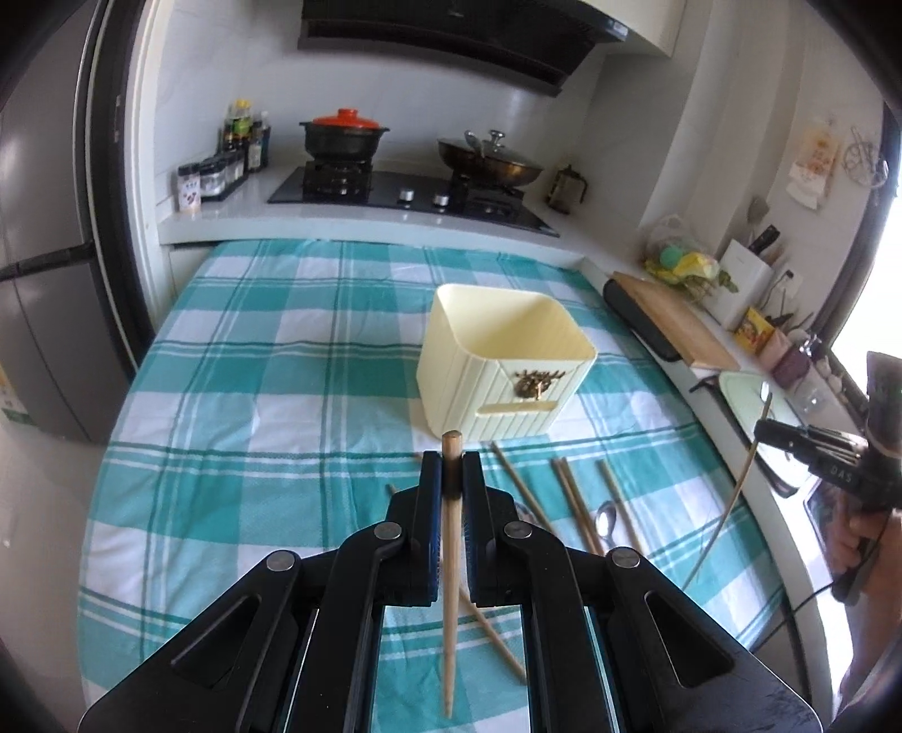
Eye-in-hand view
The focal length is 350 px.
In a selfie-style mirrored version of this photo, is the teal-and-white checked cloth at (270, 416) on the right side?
yes
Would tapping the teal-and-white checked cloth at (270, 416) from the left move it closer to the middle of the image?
yes
